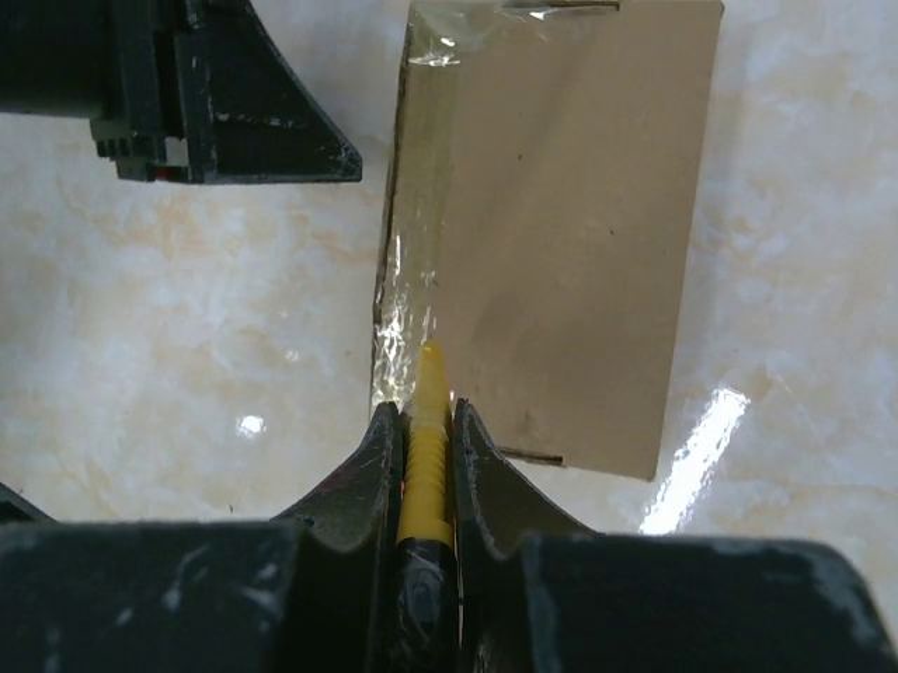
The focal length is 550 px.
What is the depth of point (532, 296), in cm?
24.3
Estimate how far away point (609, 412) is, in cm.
23.9
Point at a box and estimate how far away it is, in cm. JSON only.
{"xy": [550, 119], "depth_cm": 23.6}
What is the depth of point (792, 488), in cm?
25.4
